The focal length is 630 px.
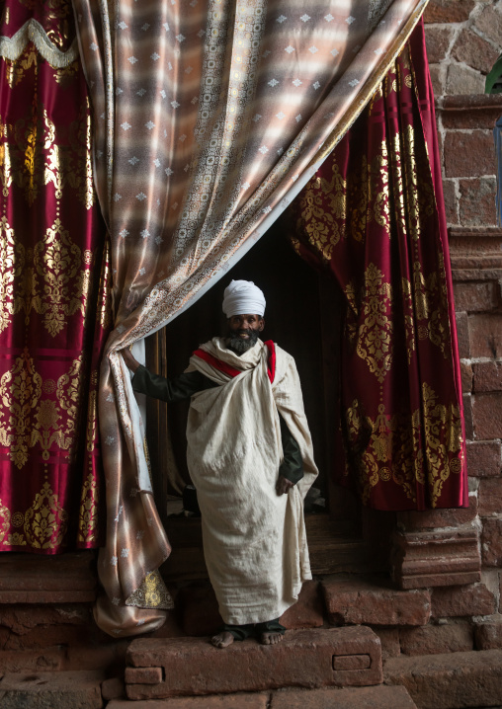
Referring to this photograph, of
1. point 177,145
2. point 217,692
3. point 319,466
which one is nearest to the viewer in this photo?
point 217,692

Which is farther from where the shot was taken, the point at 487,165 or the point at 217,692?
the point at 487,165

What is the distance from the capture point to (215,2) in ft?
9.86

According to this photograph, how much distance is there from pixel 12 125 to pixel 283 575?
2401 mm

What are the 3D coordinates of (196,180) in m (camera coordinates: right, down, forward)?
(-0.25, -0.80, 2.87)

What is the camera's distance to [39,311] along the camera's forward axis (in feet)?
9.25

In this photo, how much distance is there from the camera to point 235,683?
2.52m

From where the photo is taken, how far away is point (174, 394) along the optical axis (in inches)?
110

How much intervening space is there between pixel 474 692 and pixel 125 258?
2415 millimetres

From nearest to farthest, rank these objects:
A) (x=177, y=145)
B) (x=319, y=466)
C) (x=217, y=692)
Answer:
1. (x=217, y=692)
2. (x=177, y=145)
3. (x=319, y=466)

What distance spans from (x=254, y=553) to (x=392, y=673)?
2.70 ft

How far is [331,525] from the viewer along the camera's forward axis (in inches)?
126

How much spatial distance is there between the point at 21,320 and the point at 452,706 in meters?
2.52

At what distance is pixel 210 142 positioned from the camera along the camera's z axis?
2885 mm

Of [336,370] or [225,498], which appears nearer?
[225,498]

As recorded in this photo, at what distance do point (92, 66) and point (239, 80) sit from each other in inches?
26.9

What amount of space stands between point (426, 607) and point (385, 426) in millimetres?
820

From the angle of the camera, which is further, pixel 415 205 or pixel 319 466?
pixel 319 466

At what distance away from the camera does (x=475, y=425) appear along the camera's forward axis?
289 centimetres

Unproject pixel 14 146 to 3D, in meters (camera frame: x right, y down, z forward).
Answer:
(-1.11, -0.98, 2.95)

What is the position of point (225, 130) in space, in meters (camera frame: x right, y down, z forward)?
(-0.12, -1.03, 2.88)

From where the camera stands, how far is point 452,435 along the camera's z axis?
272cm

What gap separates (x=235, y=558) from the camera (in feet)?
8.41
